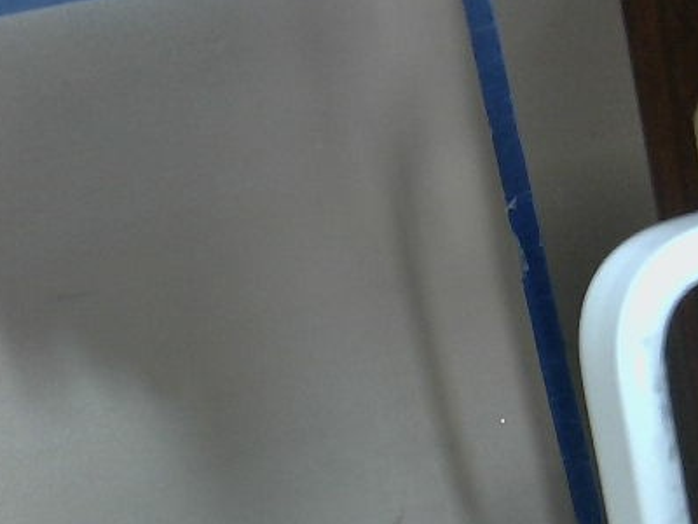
**Question:** Which is farther away in this picture, the white handle at column 648, row 442 or the point at column 362, row 519?
**Answer:** the point at column 362, row 519

**Question:** The point at column 390, row 65 is less than 0.5m from camera, true? Yes or no?
**Answer:** yes

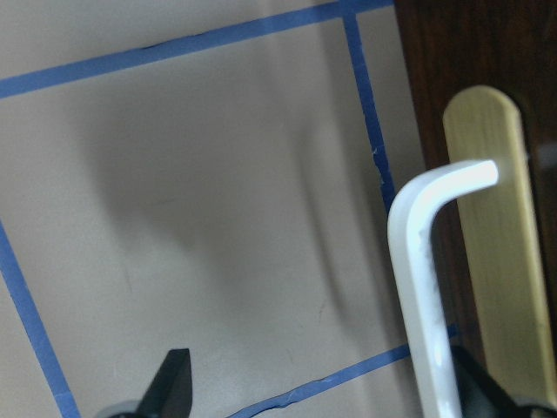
**Question:** Which is farther away in this picture, the handle at column 417, row 287 or the point at column 128, row 224?
**Answer:** the point at column 128, row 224

**Question:** The point at column 157, row 317 is less than 0.6m from camera, true? Yes or no?
**Answer:** yes

